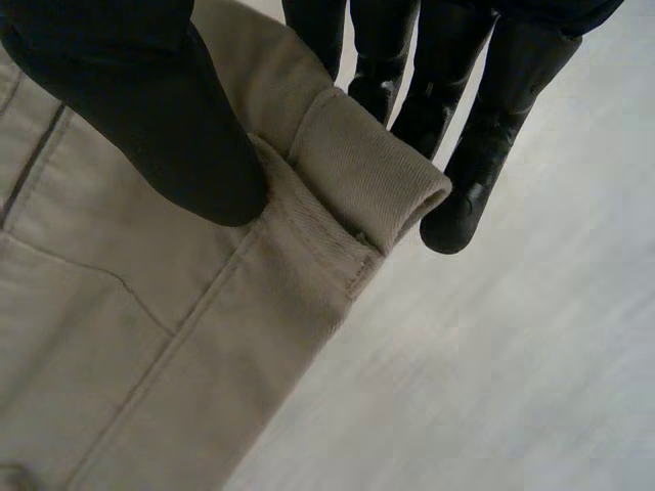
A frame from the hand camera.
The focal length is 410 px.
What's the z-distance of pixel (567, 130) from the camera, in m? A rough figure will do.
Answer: Around 0.69 m.
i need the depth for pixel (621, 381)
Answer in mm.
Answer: That's 538 mm.
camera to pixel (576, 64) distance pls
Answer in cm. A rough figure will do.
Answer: Estimated at 74 cm.
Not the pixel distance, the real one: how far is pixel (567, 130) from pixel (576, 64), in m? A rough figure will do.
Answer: 0.15 m or so.
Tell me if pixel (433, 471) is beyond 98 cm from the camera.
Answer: nope
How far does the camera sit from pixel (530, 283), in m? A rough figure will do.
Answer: About 0.59 m from the camera.
